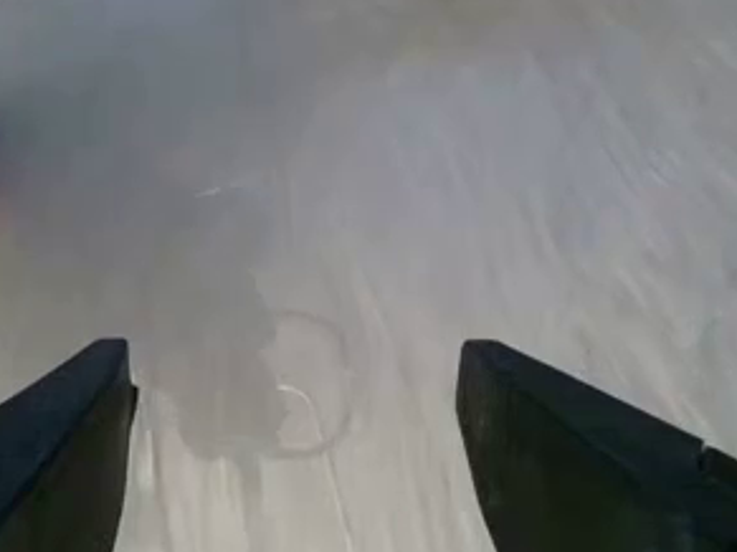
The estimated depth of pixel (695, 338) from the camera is 192 mm.
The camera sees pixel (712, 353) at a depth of 189 mm.
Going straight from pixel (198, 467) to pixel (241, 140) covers 111 mm.
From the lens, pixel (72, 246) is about 246 mm away.
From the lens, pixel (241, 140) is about 259 mm away.
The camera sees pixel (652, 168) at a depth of 222 mm.
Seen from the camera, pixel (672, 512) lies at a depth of 70 mm.
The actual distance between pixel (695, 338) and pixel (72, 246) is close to 171 mm.
